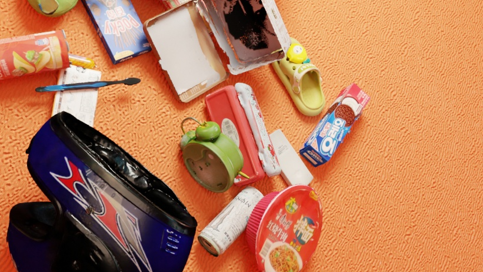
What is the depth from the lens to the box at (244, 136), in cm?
110.2
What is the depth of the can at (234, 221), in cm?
104.8
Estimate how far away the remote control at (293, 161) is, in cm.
115.2
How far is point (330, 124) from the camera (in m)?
1.177
